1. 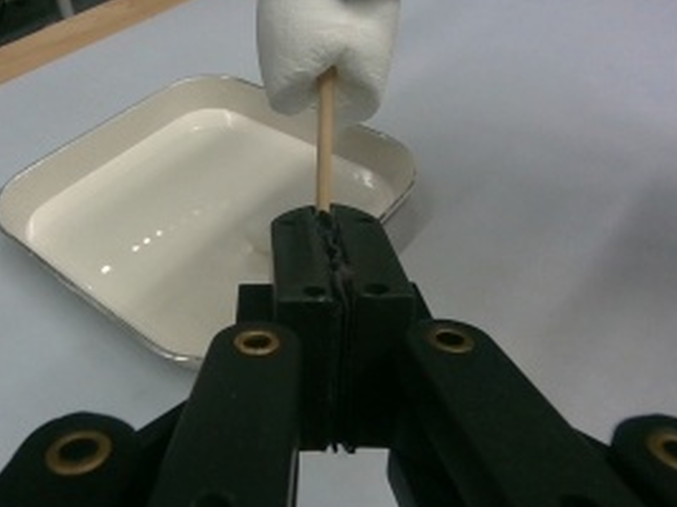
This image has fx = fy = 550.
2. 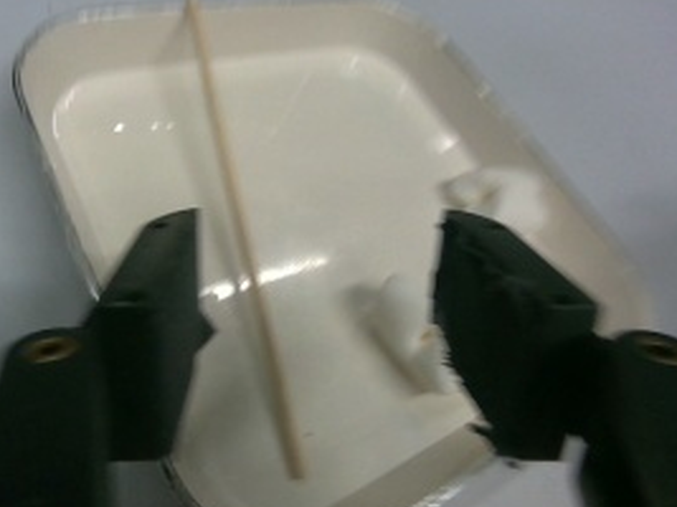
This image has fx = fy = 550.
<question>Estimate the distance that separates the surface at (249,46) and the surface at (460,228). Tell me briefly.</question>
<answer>Roughly 12.2 centimetres in a straight line.</answer>
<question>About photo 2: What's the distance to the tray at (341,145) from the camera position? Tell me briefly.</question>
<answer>Roughly 18.4 centimetres from the viewpoint.</answer>
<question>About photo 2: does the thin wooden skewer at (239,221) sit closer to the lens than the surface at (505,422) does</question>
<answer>no</answer>
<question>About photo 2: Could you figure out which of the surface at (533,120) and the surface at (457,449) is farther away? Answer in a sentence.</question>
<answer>That would be the surface at (533,120).</answer>
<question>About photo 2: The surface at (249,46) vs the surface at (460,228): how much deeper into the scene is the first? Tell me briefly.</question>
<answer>Looks like 8.8 centimetres.</answer>
